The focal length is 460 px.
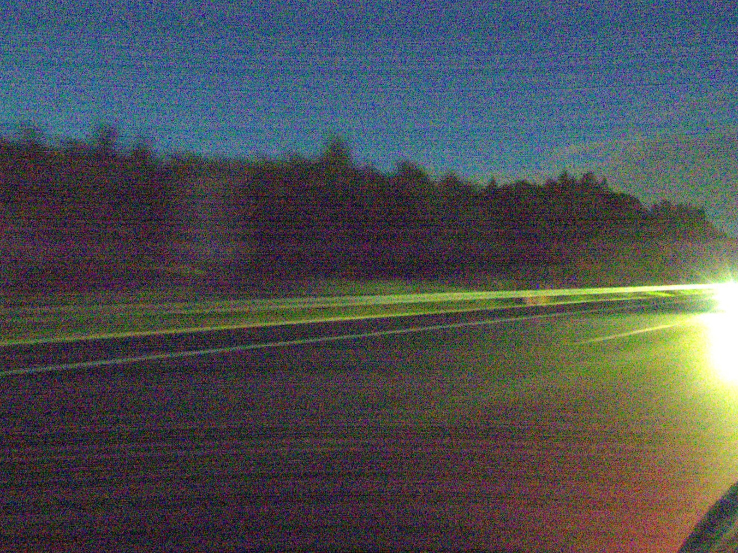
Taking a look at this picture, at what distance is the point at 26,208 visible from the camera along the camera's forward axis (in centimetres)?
2389

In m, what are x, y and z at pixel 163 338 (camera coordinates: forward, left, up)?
(10.22, 4.60, -1.32)

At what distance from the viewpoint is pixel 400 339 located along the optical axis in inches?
406

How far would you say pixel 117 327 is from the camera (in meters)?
11.0

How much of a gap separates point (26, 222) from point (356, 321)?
21.2 meters

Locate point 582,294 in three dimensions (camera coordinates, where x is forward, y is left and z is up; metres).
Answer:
(27.09, -12.58, -1.00)

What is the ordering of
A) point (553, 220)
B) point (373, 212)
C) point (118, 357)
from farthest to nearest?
1. point (553, 220)
2. point (373, 212)
3. point (118, 357)

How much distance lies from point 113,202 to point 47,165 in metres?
3.67

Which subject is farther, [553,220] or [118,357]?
[553,220]

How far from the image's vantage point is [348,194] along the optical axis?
35.6 metres

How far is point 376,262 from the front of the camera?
99.7 ft

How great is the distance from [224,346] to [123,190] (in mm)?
19189

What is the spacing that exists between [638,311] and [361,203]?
21.4 m

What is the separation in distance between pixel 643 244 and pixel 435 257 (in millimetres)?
29379

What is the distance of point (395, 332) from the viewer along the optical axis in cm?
1150

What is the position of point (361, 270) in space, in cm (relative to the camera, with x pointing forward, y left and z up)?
(2828, 45, 35)

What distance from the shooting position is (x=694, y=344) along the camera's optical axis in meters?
9.90

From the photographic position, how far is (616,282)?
119 feet

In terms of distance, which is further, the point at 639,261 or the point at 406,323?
the point at 639,261

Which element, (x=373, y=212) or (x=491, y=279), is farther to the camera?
(x=373, y=212)

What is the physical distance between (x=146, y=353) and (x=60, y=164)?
2606cm

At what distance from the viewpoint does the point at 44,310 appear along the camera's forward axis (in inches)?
392

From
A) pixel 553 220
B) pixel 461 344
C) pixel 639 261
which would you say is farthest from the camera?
pixel 553 220
